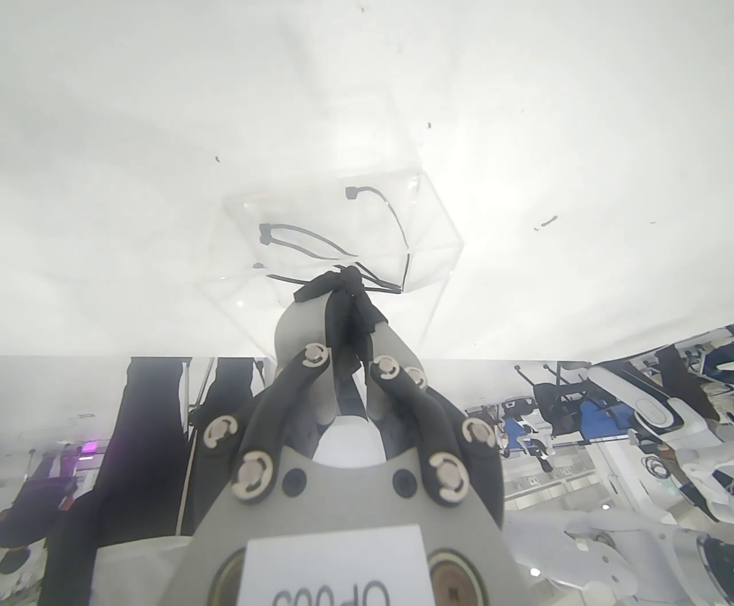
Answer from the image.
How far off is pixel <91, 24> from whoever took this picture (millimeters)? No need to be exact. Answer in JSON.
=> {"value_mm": 64}
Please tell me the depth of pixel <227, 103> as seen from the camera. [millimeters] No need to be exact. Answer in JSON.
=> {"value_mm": 81}
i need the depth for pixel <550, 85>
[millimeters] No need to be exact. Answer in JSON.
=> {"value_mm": 89}
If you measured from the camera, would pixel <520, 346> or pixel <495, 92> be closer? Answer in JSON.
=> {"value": "pixel <495, 92>"}
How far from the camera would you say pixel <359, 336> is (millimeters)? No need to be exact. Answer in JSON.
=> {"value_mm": 117}
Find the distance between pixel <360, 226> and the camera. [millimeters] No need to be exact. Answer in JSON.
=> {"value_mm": 130}
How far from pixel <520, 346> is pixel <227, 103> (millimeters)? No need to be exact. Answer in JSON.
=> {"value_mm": 387}
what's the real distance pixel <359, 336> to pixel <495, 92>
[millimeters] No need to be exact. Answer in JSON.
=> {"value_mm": 104}
